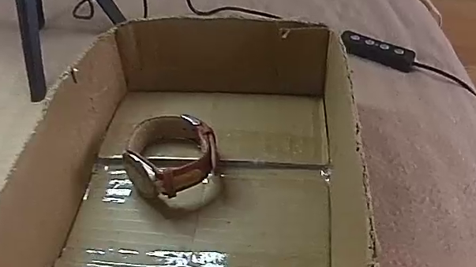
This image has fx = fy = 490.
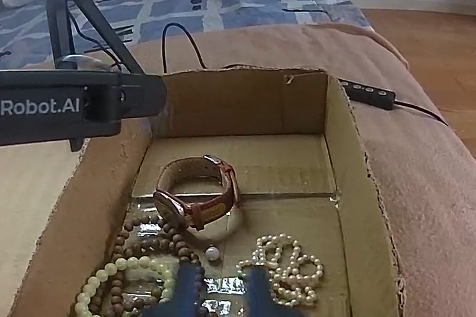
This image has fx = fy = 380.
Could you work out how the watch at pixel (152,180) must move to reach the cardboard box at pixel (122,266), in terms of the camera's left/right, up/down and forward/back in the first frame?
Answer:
left: 0.017 meters; down: 0.048 meters; back: 0.014 meters
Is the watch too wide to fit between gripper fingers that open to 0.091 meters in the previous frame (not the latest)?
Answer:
no
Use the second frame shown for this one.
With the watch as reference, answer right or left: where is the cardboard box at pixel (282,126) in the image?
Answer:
right
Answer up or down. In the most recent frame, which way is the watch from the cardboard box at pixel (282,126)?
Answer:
down
